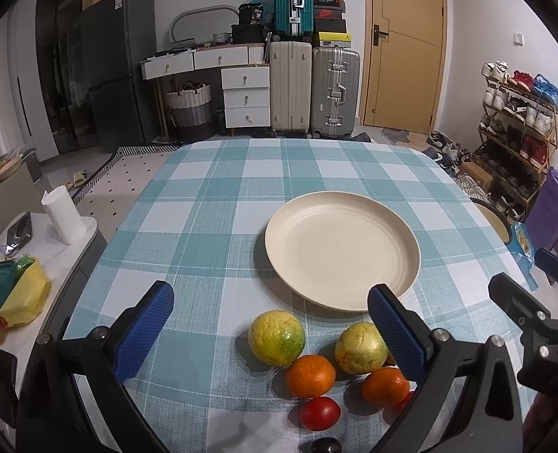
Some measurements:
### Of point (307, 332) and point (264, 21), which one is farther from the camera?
Point (264, 21) sits farther back.

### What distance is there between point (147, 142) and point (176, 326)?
219.9 cm

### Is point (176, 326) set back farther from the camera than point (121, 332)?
Yes.

